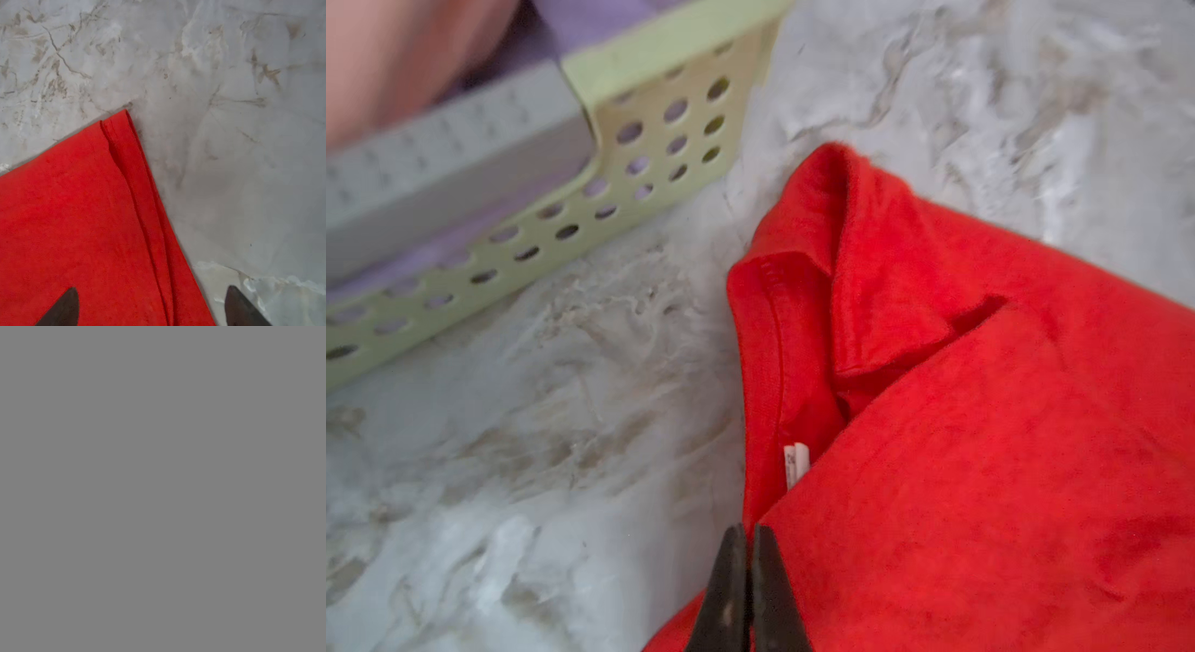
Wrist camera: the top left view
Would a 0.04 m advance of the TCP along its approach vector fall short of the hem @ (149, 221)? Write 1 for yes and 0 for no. 1
